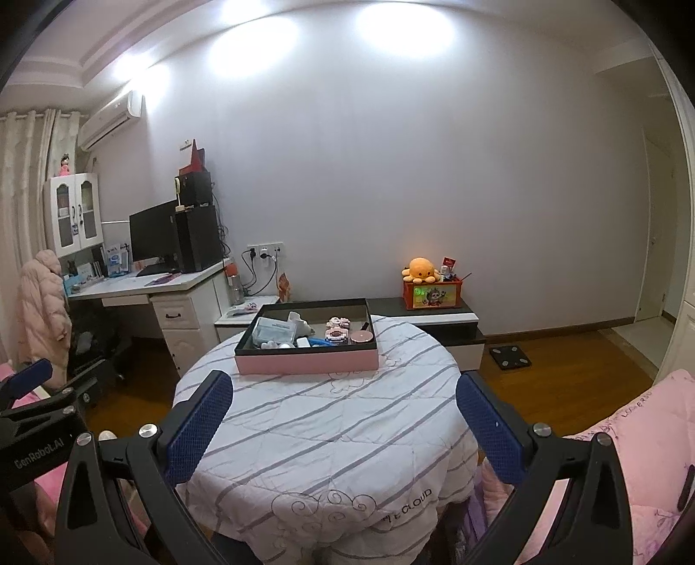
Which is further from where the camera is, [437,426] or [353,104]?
[353,104]

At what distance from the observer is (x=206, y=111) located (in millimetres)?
1334

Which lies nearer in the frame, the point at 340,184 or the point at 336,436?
the point at 336,436

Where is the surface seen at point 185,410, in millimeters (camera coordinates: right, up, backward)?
(-57, -41, -78)

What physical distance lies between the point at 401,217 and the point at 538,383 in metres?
1.348

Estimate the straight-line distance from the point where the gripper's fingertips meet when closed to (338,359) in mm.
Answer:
373

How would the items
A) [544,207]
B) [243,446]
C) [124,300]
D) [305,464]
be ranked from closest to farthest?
[305,464]
[243,446]
[124,300]
[544,207]

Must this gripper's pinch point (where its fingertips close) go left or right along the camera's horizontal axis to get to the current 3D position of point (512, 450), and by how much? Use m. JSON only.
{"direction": "right", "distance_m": 0.054}

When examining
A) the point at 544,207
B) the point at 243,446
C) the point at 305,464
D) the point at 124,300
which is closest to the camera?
the point at 305,464

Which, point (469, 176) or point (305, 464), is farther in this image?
point (469, 176)

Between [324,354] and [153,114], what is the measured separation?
7.451 ft

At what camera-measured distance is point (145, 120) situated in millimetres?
1340

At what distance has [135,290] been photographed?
1.215 metres

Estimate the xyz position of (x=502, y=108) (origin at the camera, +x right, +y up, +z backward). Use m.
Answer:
(1.066, 1.257, -1.201)

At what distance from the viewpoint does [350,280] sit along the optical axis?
1678mm

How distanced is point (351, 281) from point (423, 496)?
1.457 m

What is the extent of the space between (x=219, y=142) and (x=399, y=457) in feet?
6.173

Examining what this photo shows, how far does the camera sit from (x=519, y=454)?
0.196 feet

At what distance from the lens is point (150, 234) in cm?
148.7

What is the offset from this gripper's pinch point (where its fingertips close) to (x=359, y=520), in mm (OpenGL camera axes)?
(20, -236, -116)

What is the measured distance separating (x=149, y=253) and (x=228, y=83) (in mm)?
1315

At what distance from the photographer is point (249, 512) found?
9.80 inches

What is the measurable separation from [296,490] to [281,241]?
4.987ft

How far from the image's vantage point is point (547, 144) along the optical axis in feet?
4.032

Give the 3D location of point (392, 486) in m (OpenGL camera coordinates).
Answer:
(0.061, -0.232, -0.267)

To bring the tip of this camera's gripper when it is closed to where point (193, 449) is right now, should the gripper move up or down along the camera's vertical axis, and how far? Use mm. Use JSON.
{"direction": "down", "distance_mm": 17}

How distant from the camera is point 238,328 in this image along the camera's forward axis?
55.74 inches
